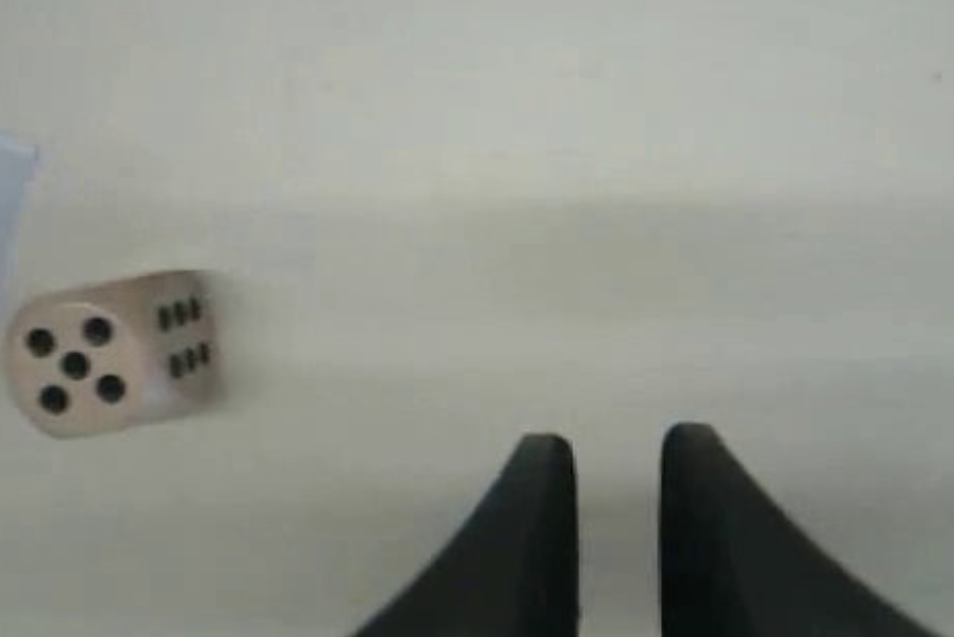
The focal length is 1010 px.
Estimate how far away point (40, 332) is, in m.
0.198
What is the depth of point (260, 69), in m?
0.216
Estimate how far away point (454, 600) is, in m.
0.079
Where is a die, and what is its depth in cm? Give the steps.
Pixel: (114, 355)
Opposite edges: (98, 286), (125, 427)
Apparent size = √((125 - 98)² + (427 - 286)²) = 144 px
Physical size ≈ 2.8 cm
Depth = focal length × physical size / apparent size = 1010 × 2.8 / 144 = 19.6 cm
